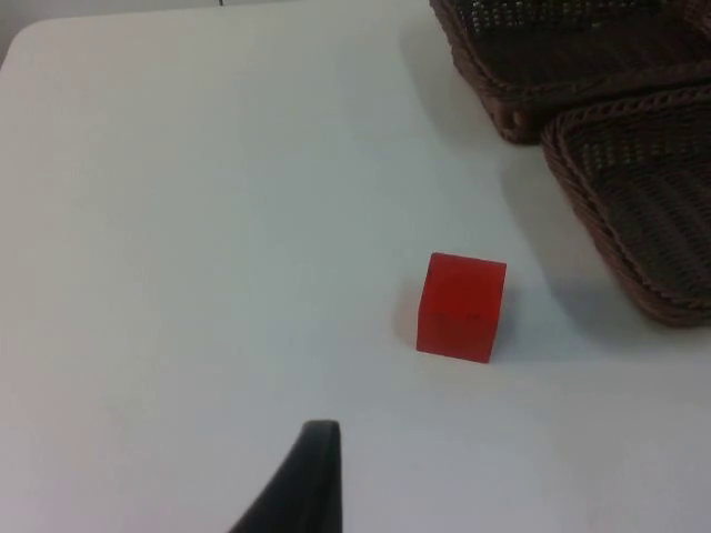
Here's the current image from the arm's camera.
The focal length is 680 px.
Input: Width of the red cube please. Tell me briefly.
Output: Around 49 mm across.
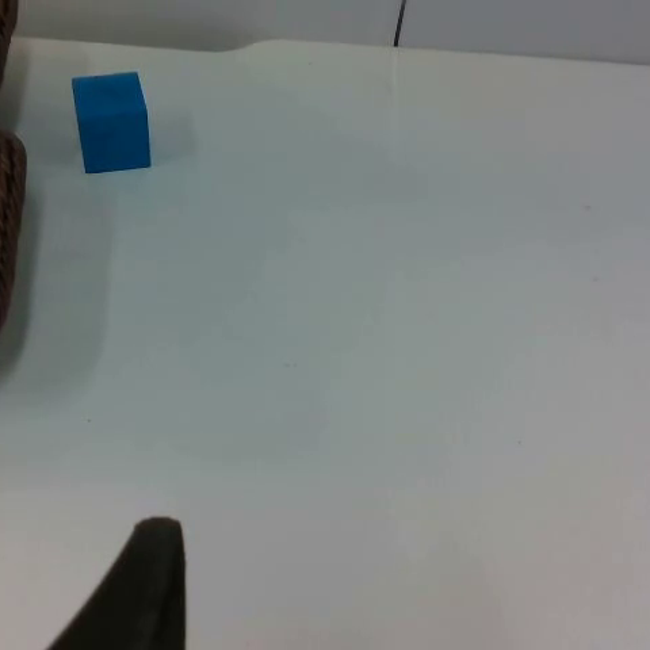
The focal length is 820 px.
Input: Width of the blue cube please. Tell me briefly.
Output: Around 50 mm across.
